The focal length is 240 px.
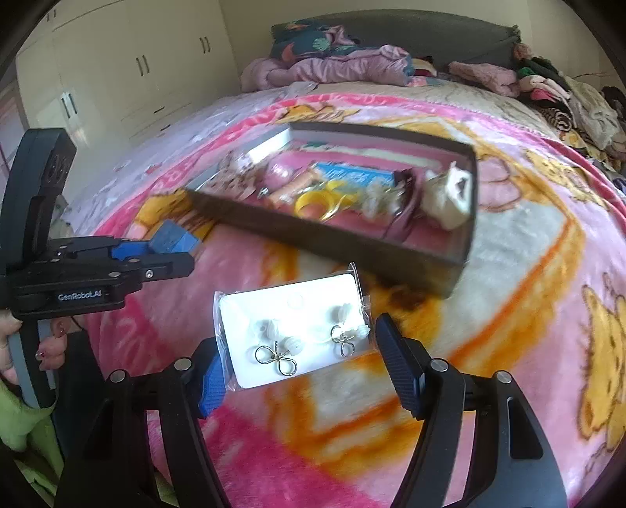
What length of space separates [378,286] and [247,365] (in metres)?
0.11

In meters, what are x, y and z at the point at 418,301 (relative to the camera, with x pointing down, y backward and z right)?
(0.031, -0.155, 0.076)

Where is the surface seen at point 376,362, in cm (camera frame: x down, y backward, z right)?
(6.6, -13.7, 4.1)

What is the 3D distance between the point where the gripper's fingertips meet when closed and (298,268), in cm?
6.9

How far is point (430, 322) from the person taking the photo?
14.4 cm

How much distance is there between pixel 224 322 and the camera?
0.321 ft

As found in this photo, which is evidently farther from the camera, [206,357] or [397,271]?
[397,271]

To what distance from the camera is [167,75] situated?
1498 mm

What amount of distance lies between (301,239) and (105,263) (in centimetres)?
14.7

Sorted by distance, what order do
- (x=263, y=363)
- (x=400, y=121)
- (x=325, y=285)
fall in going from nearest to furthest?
1. (x=263, y=363)
2. (x=325, y=285)
3. (x=400, y=121)

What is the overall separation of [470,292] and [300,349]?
13.4 cm

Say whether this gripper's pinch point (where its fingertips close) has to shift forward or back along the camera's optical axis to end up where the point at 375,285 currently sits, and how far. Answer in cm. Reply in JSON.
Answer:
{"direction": "forward", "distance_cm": 4.1}

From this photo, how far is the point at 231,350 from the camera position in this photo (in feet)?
0.31

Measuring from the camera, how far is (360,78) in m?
1.01

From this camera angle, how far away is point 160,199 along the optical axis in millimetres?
335

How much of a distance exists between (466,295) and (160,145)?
1003 millimetres

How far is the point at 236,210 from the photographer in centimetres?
21.9

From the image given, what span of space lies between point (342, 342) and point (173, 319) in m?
0.16

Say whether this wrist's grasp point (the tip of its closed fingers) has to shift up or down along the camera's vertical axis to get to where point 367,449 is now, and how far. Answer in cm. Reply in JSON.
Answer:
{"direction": "down", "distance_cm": 7.2}

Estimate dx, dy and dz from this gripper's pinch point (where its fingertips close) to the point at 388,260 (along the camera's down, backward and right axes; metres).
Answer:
(-0.034, -0.027, 0.051)

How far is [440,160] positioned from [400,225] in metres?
0.17

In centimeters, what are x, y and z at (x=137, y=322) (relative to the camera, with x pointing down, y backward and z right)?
(6.6, -18.8, -17.3)

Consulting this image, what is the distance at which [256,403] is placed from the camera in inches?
5.19

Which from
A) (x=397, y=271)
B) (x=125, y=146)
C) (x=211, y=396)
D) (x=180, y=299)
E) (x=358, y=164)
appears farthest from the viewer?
(x=125, y=146)

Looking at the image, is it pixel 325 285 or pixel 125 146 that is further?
pixel 125 146

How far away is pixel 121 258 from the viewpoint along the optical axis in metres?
0.16

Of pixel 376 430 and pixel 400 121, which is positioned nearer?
pixel 376 430
